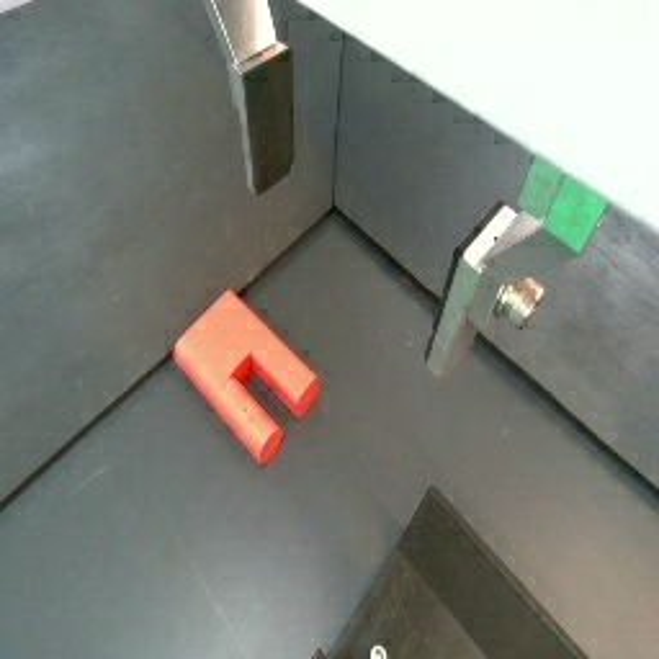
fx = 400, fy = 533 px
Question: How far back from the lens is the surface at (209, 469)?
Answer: 0.295 metres.

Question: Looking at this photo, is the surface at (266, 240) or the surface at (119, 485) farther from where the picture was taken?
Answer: The surface at (266, 240).

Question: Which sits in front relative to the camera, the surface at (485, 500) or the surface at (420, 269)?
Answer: The surface at (485, 500).

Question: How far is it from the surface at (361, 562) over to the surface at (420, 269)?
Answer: 0.193 metres.

